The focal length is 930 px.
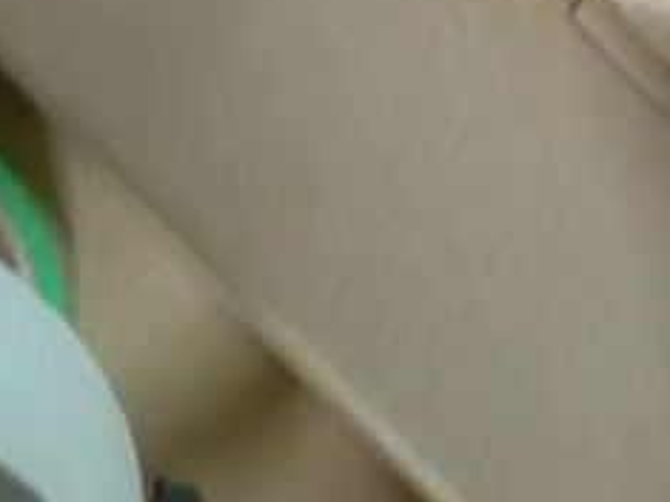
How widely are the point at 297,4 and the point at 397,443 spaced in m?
0.07

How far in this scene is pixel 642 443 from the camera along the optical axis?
0.16 m

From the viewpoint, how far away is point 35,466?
70 mm

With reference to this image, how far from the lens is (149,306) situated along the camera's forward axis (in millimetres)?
211

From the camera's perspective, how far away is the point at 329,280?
0.13 m

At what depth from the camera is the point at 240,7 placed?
13.9cm

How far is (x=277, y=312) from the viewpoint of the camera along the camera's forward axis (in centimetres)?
12.2

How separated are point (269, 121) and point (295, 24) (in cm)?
2.1

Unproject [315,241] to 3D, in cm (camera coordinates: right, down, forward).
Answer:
(-0.3, -0.1, 13.1)

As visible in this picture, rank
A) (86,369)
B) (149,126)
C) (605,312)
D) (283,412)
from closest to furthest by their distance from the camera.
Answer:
(86,369) < (149,126) < (605,312) < (283,412)

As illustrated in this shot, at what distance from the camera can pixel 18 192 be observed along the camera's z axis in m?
0.16

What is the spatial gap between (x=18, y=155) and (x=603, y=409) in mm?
127

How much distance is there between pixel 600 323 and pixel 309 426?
80mm

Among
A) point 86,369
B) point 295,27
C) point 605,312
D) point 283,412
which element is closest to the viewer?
point 86,369

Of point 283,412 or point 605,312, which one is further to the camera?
point 283,412

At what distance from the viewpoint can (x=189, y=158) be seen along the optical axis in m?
0.12

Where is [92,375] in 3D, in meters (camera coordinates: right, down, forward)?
(-0.024, 0.012, 0.089)

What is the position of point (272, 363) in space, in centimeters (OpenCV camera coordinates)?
(-1.5, 2.6, 21.8)

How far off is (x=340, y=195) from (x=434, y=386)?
0.03 m

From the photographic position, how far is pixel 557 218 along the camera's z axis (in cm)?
16.9

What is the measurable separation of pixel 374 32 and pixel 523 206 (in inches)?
1.49

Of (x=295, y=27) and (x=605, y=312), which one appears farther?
(x=605, y=312)

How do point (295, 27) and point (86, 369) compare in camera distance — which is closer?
point (86, 369)
